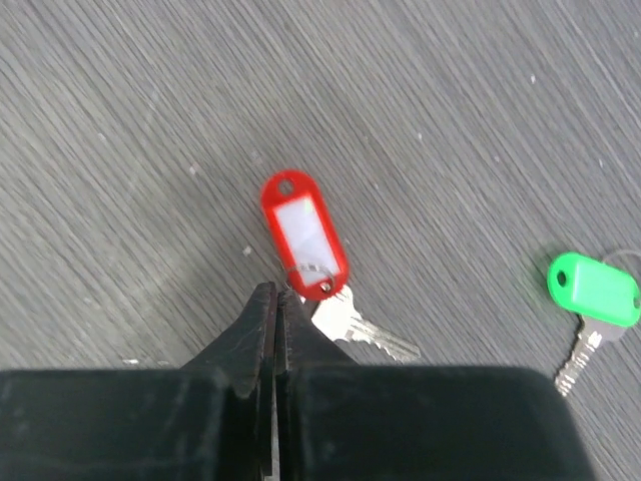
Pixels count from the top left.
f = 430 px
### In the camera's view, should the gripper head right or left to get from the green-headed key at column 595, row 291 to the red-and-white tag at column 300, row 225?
Left.

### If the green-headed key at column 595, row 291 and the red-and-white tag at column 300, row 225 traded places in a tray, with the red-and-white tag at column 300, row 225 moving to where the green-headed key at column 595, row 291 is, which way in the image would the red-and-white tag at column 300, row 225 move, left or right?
Right.

